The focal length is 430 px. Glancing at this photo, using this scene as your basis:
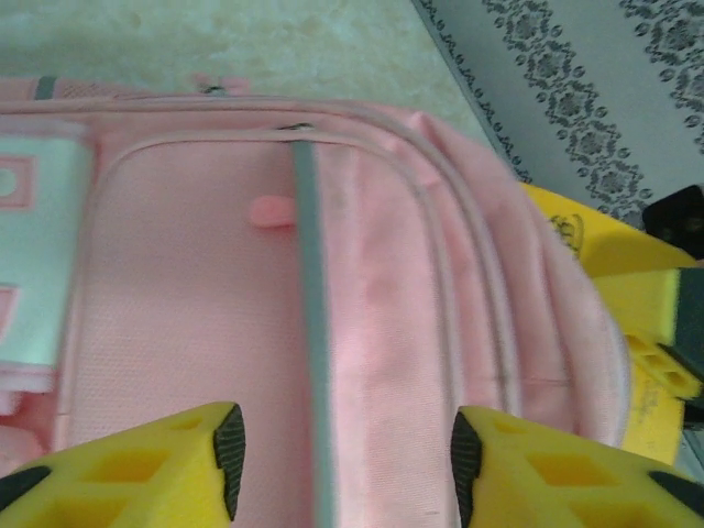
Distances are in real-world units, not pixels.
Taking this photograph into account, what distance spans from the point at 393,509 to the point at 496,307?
0.086 metres

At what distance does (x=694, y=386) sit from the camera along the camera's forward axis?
180mm

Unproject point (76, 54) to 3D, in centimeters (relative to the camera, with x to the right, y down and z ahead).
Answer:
(-22.1, -17.5, 35.2)

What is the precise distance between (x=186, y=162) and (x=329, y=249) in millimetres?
79

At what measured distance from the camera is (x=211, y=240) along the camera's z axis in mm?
179

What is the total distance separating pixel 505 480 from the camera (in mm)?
66

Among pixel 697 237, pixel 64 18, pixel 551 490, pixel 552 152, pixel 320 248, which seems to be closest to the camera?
pixel 551 490

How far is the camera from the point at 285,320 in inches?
6.81

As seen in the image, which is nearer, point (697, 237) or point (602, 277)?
point (602, 277)

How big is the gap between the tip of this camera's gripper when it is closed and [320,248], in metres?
0.075

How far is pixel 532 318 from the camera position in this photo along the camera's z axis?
17.4cm

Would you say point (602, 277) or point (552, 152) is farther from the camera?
point (552, 152)

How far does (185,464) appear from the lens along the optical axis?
0.066 metres

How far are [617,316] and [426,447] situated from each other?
10.2 centimetres

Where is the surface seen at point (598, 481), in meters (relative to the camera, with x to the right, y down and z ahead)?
(0.039, 0.033, 0.066)

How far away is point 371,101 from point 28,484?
498mm

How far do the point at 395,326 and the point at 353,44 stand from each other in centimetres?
45.2

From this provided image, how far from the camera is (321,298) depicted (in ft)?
0.498

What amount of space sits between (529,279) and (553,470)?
0.376 ft

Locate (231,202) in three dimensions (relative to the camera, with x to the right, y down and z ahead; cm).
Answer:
(-4.8, -2.7, 18.2)

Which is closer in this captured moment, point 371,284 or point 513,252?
point 371,284

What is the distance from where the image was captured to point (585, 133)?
0.574 metres

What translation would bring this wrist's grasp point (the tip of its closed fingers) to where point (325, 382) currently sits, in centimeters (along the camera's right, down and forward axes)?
(-0.7, 0.4, 5.2)

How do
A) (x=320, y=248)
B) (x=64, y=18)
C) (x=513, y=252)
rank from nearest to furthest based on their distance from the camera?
(x=320, y=248) < (x=513, y=252) < (x=64, y=18)

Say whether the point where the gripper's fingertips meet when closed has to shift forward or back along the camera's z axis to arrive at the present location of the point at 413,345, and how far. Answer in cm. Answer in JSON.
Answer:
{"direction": "forward", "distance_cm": 6.4}

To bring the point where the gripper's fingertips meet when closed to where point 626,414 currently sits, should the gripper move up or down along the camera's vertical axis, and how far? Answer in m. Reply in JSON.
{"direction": "down", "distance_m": 0.021}

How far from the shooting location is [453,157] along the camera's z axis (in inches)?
7.81
